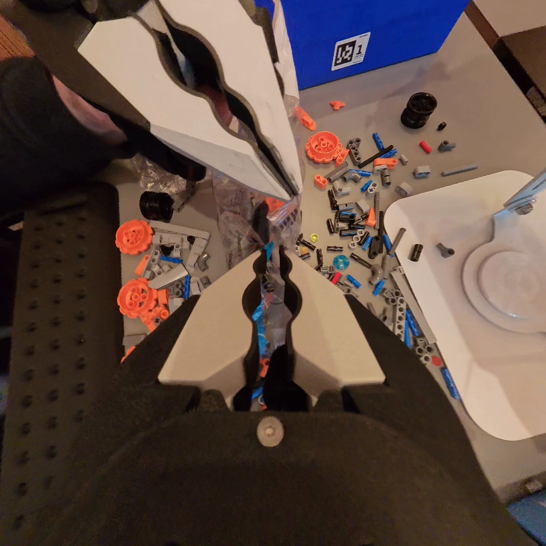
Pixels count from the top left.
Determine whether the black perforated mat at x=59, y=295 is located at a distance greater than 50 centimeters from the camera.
No.

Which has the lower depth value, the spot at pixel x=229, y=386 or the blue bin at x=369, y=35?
spot at pixel x=229, y=386

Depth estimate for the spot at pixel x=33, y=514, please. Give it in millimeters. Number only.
176

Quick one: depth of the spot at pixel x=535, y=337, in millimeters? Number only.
199

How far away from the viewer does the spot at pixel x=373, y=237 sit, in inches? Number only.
9.1

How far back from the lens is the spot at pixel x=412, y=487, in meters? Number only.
0.042

